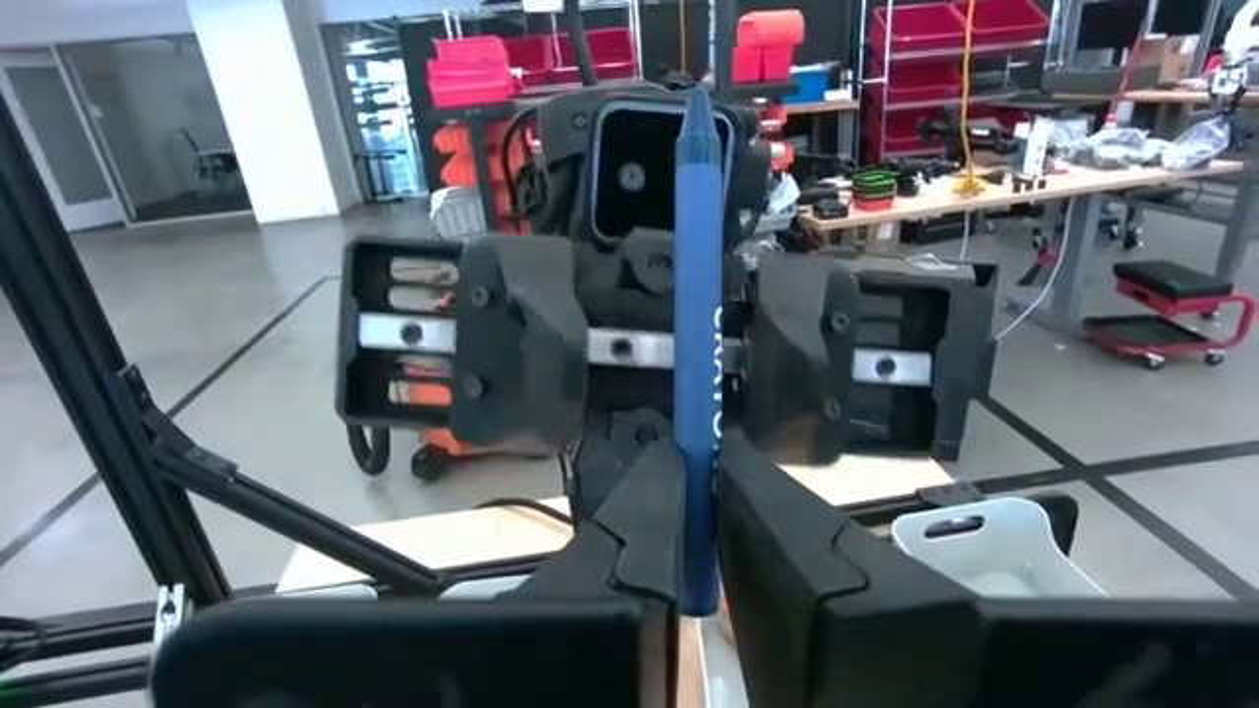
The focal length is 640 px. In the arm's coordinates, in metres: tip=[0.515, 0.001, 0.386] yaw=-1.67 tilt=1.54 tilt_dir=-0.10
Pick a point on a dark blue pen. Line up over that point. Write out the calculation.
Dark blue pen: pixel (699, 335)
Spot straight below the gripper: (694, 465)
Offset right in the picture ≈ 0.002 m
Offset up in the picture ≈ -0.004 m
Picture right, in the arm's axes = (cos(yaw), sin(yaw)) = (cos(-1.67), sin(-1.67)) = (-0.099, -0.995)
Picture up, in the arm's axes = (-sin(yaw), cos(yaw)) = (0.995, -0.099)
Move = offset right × picture right + offset up × picture up = 0.002 × (-0.099, -0.995) + (-0.004) × (0.995, -0.099) = (-0.004, -0.002) m
Goal = tip + move = (0.515, 0.001) + (-0.004, -0.002) = (0.511, -0.001) m
Length of the move = √((-0.004)² + (-0.002)²) = 0.004 m
Lined up before the move (within 0.02 m)? 0.004 < 0.02, so yes
